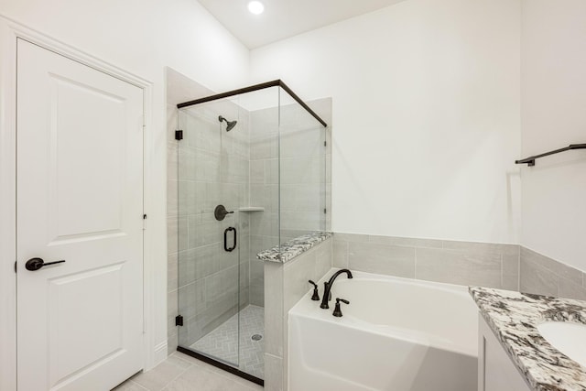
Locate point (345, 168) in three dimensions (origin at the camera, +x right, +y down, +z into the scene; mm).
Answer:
(515, -260, 2295)

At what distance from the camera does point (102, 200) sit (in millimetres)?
1453

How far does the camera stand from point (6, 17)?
1.09 meters

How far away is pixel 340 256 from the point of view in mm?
2342

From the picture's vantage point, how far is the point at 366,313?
205 cm

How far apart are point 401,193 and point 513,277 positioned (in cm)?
101

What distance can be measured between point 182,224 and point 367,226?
5.41 feet

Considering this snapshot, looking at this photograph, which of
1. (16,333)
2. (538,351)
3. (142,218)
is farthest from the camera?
(142,218)

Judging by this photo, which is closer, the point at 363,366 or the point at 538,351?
the point at 538,351

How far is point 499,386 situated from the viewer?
0.69 meters

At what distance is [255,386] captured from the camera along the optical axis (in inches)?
62.8

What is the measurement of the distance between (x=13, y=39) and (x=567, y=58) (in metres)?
2.84

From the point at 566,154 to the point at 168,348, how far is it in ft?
9.61

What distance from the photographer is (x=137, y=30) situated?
1640 mm

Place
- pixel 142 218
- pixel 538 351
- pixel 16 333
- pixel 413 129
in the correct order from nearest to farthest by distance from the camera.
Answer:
pixel 538 351, pixel 16 333, pixel 142 218, pixel 413 129

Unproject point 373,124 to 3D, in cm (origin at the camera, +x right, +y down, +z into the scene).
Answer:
(75, -67, 219)

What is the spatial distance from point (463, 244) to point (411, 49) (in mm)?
1716

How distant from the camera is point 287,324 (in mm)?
1528

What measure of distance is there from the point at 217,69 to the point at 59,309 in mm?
2222

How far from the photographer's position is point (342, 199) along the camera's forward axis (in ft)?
7.60

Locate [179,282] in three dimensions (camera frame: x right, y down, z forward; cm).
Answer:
(-94, 71, 193)

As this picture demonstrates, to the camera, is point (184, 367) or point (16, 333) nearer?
point (16, 333)

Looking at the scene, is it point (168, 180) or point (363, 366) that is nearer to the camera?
point (363, 366)
